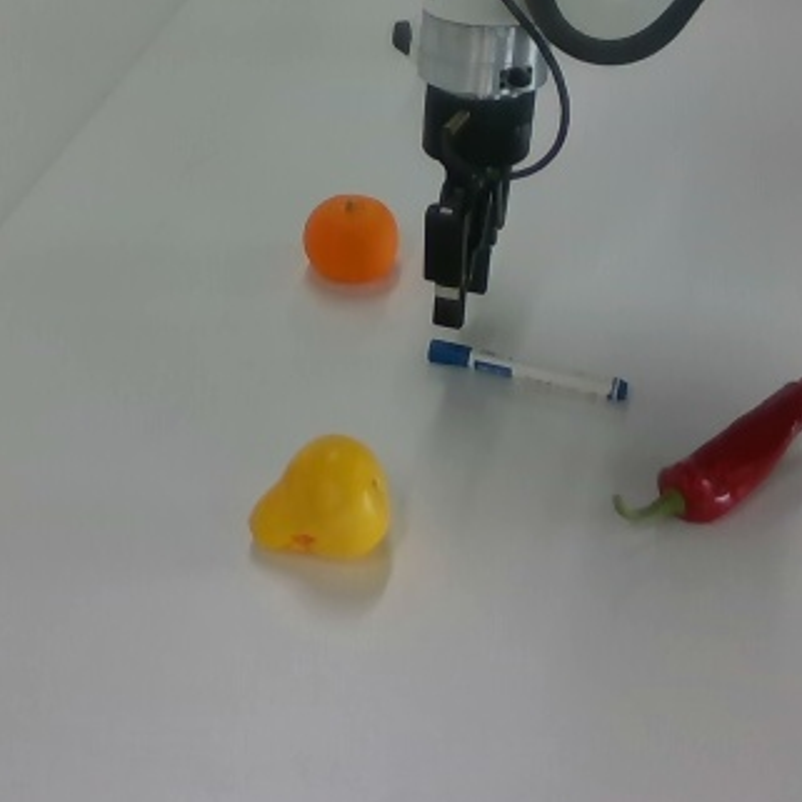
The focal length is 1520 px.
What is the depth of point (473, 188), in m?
1.03
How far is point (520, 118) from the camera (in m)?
1.02
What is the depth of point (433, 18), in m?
1.00
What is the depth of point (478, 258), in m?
1.12
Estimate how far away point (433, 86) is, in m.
1.05
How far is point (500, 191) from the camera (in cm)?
107.2
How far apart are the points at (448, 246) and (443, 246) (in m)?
0.004
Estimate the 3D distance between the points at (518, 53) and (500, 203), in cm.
13.8
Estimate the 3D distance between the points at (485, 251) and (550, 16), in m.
0.27
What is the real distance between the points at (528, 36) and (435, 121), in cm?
8.7
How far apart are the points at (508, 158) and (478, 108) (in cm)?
4.3
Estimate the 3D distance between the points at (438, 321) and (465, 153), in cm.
12.7
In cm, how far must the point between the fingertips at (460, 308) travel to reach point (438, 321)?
4.3
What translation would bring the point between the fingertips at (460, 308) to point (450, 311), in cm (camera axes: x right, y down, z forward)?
-1.4, 0.1, -4.4
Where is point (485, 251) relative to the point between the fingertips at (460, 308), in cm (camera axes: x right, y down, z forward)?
1.9, -4.2, 0.7
